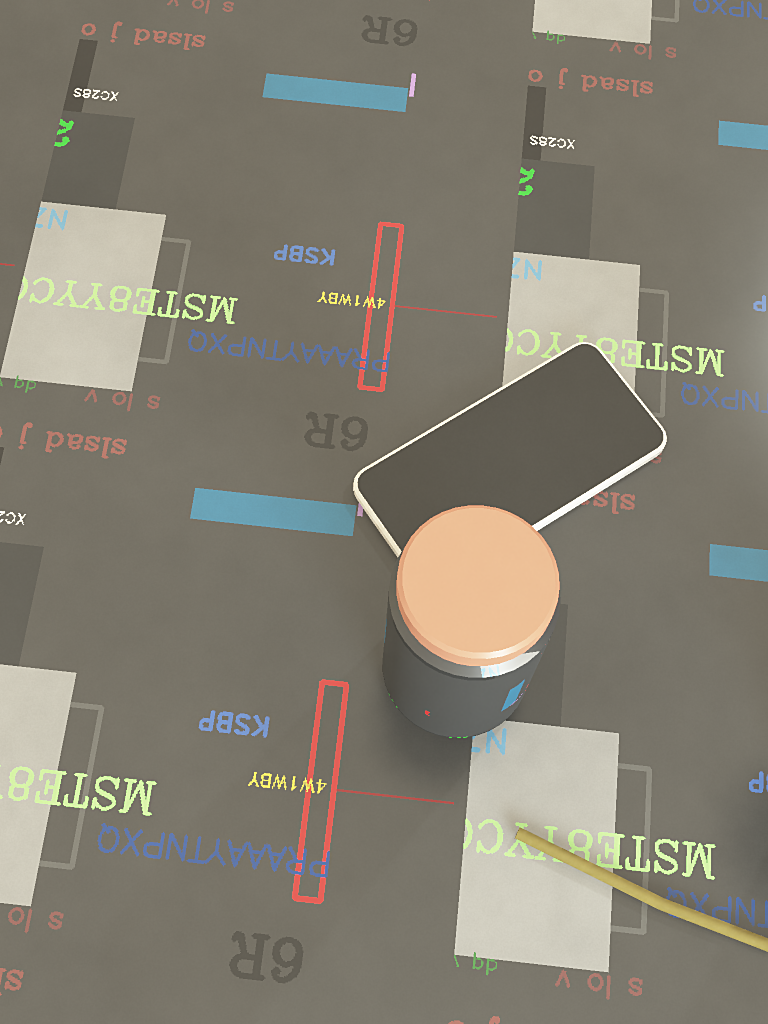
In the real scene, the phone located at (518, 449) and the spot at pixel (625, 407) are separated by 64 millimeters, point to point.
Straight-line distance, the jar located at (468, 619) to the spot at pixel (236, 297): 292 millimeters.
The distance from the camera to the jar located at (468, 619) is 578 millimeters.
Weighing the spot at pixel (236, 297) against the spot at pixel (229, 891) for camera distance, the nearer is the spot at pixel (229, 891).
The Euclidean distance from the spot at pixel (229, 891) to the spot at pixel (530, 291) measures 365 millimeters.
